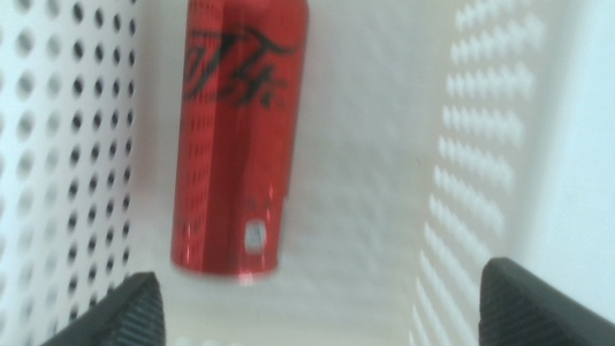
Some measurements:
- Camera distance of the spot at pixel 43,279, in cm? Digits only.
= 19.3
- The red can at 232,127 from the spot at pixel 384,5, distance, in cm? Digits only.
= 9.9
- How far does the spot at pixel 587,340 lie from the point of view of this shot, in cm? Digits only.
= 8.1
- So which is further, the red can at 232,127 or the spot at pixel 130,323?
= red can at 232,127
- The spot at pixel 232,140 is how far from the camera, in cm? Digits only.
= 21.4
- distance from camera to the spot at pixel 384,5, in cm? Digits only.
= 25.0
